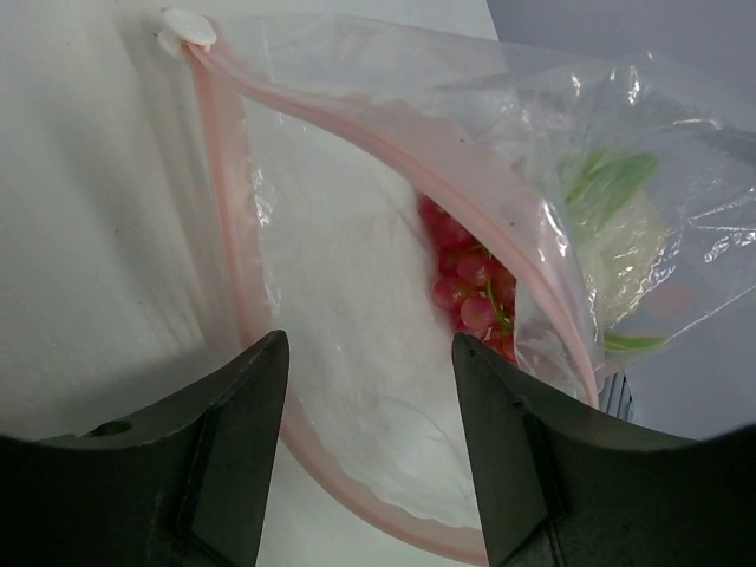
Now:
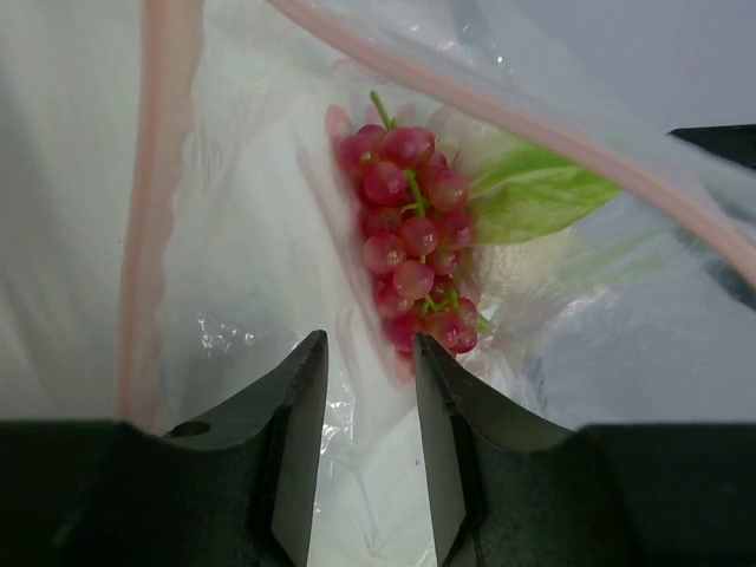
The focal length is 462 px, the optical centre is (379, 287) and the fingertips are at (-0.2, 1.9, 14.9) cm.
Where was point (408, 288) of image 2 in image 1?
[472, 320]
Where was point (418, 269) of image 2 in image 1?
[480, 305]
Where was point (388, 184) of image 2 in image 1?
[455, 233]
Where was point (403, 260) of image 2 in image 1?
[465, 296]
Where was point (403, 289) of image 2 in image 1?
[469, 323]
